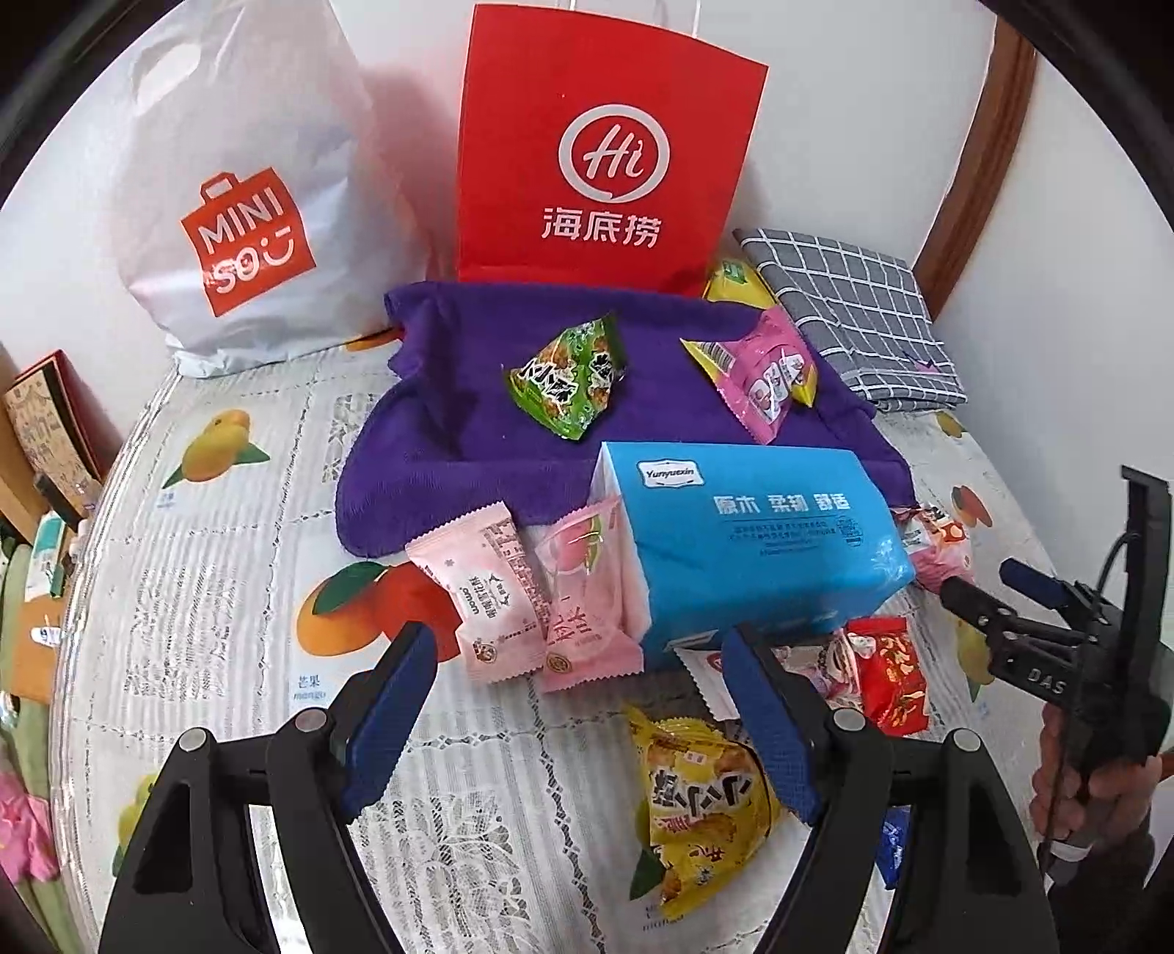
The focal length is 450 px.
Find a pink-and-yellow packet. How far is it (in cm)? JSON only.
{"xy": [764, 371], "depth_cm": 28.4}
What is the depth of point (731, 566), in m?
0.162
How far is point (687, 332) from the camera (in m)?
0.366
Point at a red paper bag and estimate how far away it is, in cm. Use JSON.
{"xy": [602, 147], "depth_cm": 24.7}
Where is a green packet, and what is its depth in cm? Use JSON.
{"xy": [569, 379], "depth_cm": 25.7}
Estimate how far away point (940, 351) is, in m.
0.451
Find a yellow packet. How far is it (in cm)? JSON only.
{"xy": [698, 800], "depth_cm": 11.9}
